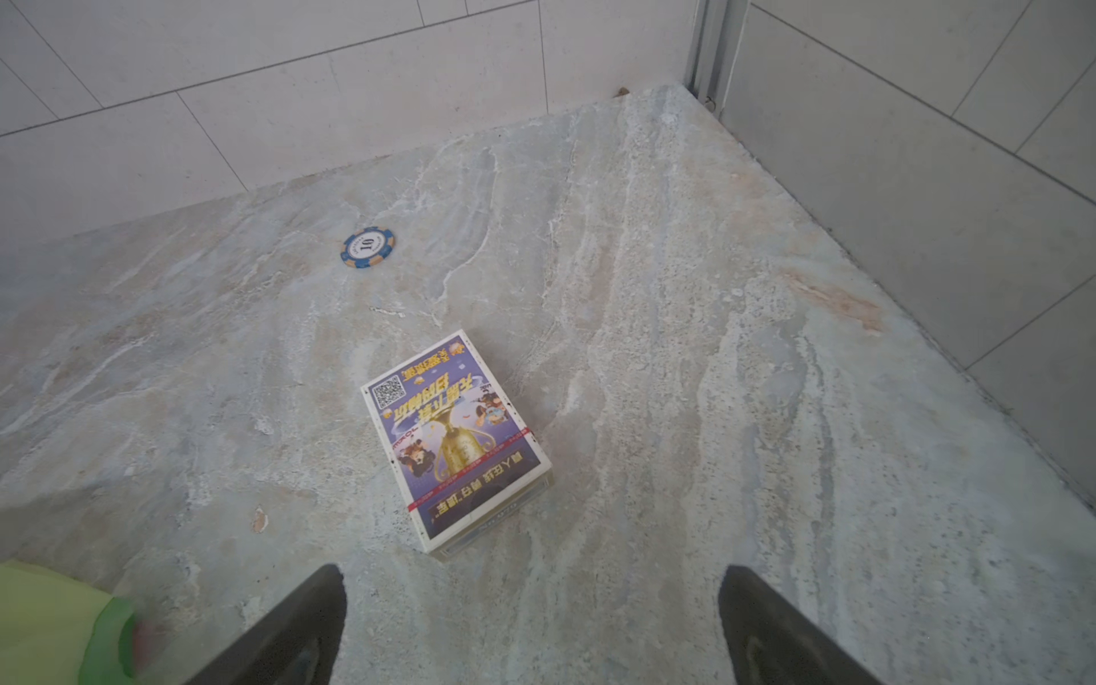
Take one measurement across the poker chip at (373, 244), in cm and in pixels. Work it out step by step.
Actual span ≈ 4.1 cm
Opposite edges: (343, 260), (393, 234)
Span in pixels = √((393 - 343)² + (260 - 234)²) = 56 px
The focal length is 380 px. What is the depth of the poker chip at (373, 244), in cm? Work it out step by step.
Depth = focal length × actual span / span in pixels = 380 × 4.1 / 56 = 27.8 cm
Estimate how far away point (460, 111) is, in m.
0.368
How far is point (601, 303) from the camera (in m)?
0.231
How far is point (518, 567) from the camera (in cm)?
16.1
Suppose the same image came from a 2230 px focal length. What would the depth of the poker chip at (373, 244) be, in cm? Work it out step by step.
Depth = focal length × actual span / span in pixels = 2230 × 4.1 / 56 = 163.3 cm
